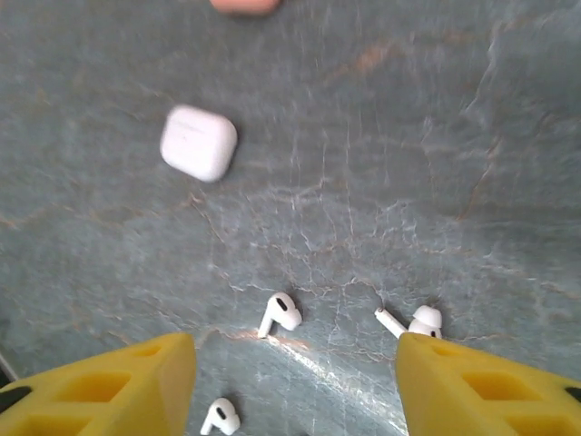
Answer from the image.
**what is distance of the grey table at [408, 136] to the camera
(a) 1.1 inches (b) 7.3 inches (c) 3.8 inches (d) 2.0 inches**
b

**Could you estimate how far point [398, 196] is from the camera?
(a) 7.3 inches (b) 21.9 inches (c) 12.6 inches**
a

**Compared with point [6, 120], is point [501, 153] closer to the camera?
(a) No (b) Yes**
b

**What's the length of the vector from the grey table at [408, 136] to point [472, 83]?
(a) 1.5 inches (b) 6.7 inches (c) 3.2 inches**
a

**between point [290, 172] and point [42, 359] which is further from camera
(a) point [42, 359] (b) point [290, 172]**
a

